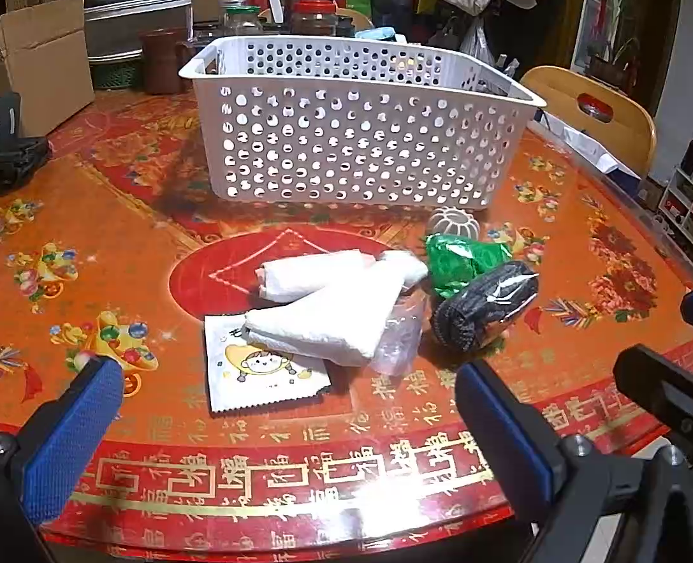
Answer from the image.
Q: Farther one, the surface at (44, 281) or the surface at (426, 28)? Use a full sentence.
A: Comparing how far the surface at (44, 281) and the surface at (426, 28) are from the camera, the farther is the surface at (426, 28).
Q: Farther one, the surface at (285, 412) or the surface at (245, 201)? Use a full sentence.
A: Comparing how far the surface at (285, 412) and the surface at (245, 201) are from the camera, the farther is the surface at (245, 201).
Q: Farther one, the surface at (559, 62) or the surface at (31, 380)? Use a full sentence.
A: Comparing how far the surface at (559, 62) and the surface at (31, 380) are from the camera, the farther is the surface at (559, 62).
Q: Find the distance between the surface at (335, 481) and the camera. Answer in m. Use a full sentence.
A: The camera sees the surface at (335, 481) at a depth of 0.180 m.
